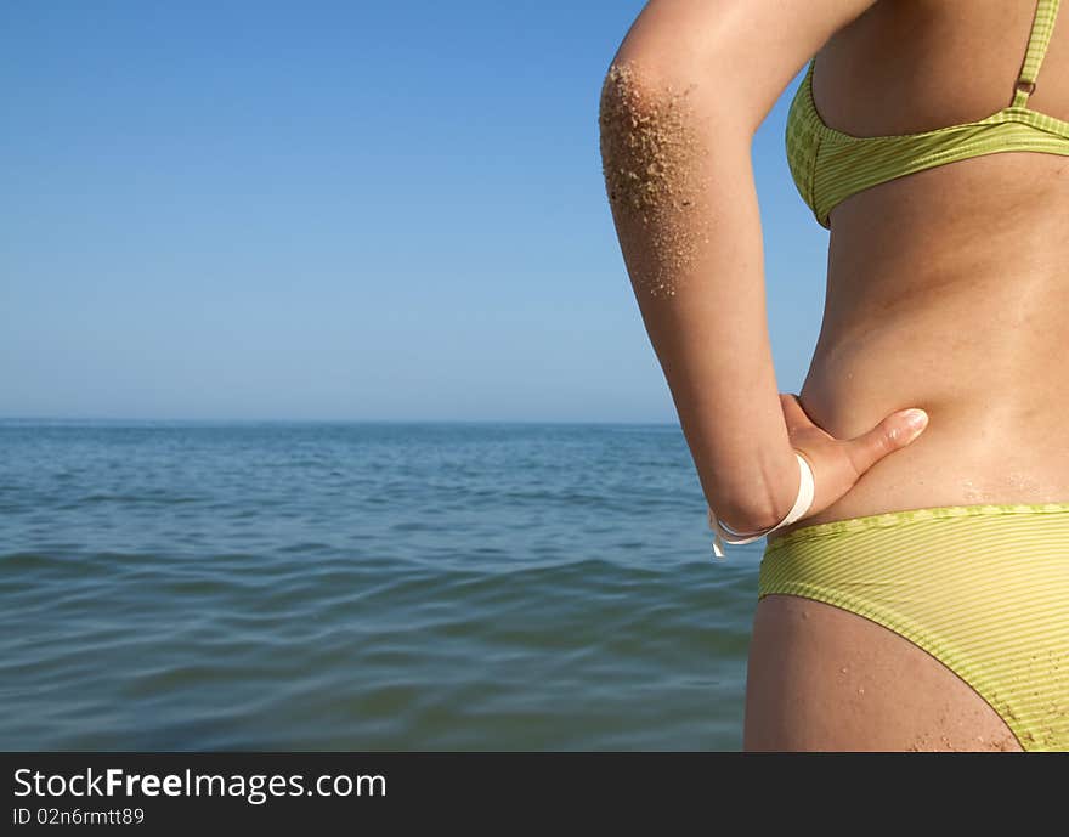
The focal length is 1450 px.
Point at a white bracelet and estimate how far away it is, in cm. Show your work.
Pixel: (785, 521)
Opposite edges: (713, 548), (812, 484)
Apparent size = sqrt((812 - 713)^2 + (548 - 484)^2) = 118 px
True size: about 6.3 cm
Distance = focal length * true size / apparent size = 1450 * 6.3 / 118 = 77.4 cm
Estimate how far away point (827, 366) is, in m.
0.828
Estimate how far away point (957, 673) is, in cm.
73.6
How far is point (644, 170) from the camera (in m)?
0.685
